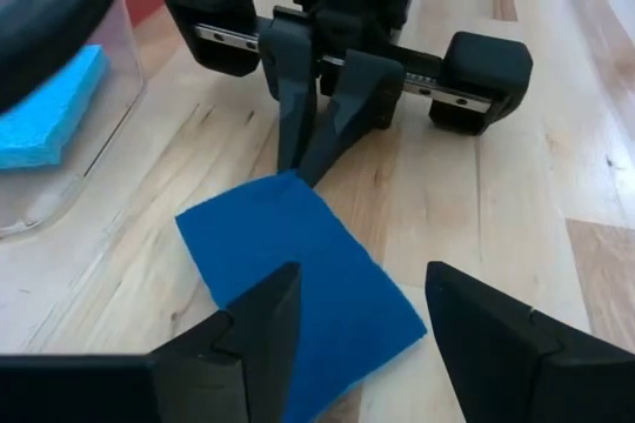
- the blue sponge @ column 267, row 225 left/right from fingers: left by 1.5 inches
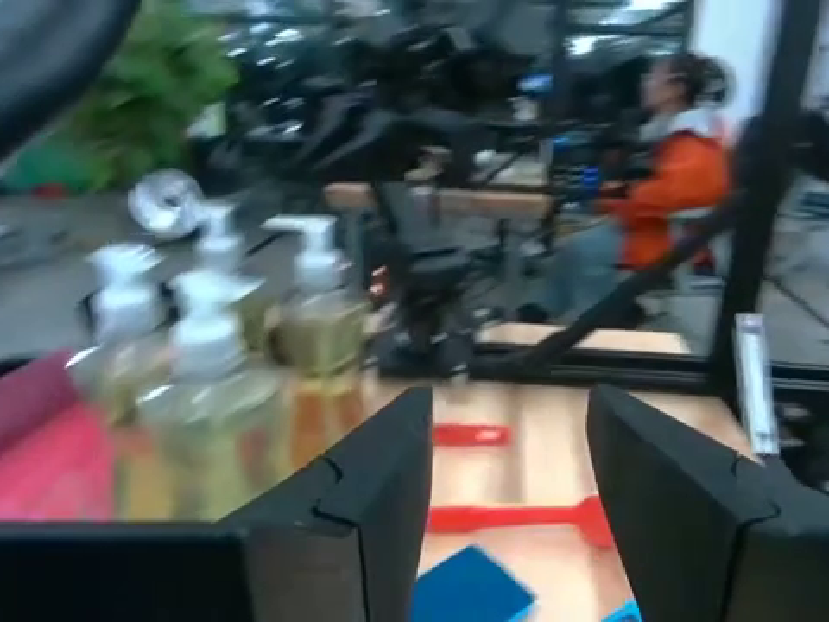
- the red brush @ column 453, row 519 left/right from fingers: left by 0.7 inches
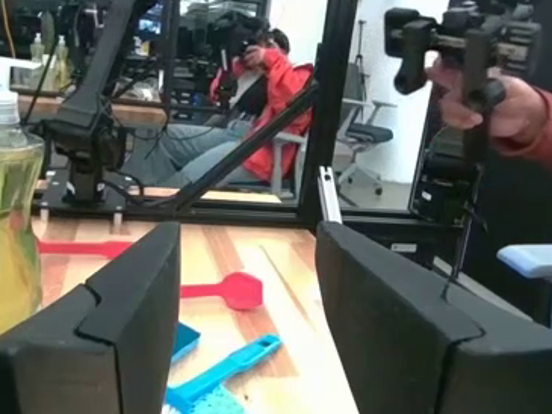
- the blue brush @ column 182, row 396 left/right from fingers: left by 1.1 inches
